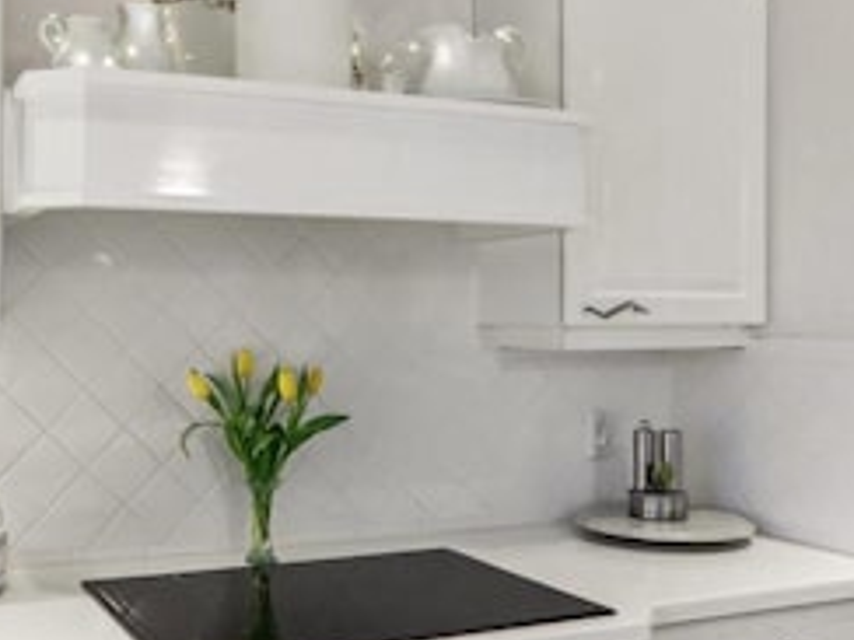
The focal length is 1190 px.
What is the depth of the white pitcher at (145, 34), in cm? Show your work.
Edges: (141, 0), (147, 71)
Physical size: about 12.7 cm
Size in the image = sqrt((147 - 141)^2 + (71 - 0)^2) = 71 px
Depth = focal length * physical size / size in the image = 1190 * 12.7 / 71 = 212.9 cm
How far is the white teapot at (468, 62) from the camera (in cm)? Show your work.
Edges: (405, 53), (516, 60)
Physical size: about 20.4 cm
Size in the image = sqrt((516 - 405)^2 + (60 - 53)^2) = 111 px
Depth = focal length * physical size / size in the image = 1190 * 20.4 / 111 = 218.7 cm
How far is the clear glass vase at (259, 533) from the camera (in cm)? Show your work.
Edges: (261, 486), (260, 570)
Physical size: about 15.6 cm
Size in the image = sqrt((261 - 260)^2 + (570 - 486)^2) = 84 px
Depth = focal length * physical size / size in the image = 1190 * 15.6 / 84 = 221.0 cm
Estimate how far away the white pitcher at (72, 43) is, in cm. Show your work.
Edges: (36, 38), (118, 40)
Physical size: about 13.5 cm
Size in the image = sqrt((118 - 36)^2 + (40 - 38)^2) = 82 px
Depth = focal length * physical size / size in the image = 1190 * 13.5 / 82 = 195.9 cm
